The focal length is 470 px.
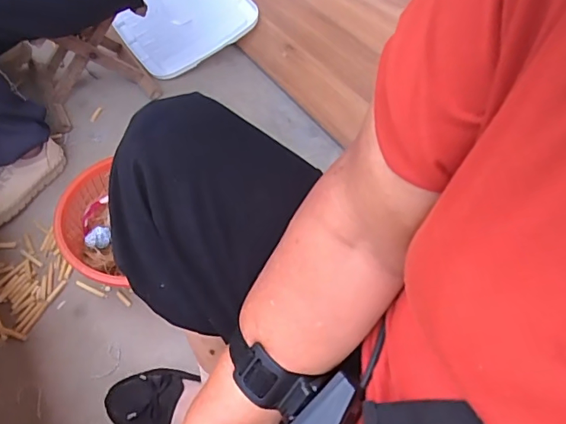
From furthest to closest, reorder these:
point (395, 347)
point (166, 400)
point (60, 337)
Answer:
point (60, 337)
point (166, 400)
point (395, 347)

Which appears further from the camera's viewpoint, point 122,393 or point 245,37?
point 245,37

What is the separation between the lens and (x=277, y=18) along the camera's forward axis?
3.545 feet

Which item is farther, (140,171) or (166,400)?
(166,400)

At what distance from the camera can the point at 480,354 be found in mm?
240

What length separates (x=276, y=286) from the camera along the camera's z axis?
362 millimetres

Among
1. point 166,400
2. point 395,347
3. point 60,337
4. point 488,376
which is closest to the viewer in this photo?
point 488,376

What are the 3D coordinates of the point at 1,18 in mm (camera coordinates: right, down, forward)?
(-458, -313, 665)

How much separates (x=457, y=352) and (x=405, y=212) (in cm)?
8.2

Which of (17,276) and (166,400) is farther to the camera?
(17,276)

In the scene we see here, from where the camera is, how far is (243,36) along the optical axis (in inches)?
43.26

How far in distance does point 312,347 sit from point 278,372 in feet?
0.101

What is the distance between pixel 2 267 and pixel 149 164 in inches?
20.57

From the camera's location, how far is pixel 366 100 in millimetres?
978

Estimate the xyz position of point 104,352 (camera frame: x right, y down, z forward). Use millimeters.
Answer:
(-269, 208, 694)

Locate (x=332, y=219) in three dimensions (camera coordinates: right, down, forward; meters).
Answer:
(0.032, 0.004, 0.343)

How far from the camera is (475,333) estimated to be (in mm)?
240

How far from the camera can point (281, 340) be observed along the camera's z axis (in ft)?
1.179

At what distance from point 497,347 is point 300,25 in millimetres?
963

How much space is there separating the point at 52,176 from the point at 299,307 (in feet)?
2.255

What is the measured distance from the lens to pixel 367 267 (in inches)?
13.89

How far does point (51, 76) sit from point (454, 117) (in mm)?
1055

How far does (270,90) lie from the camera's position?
1.079 m
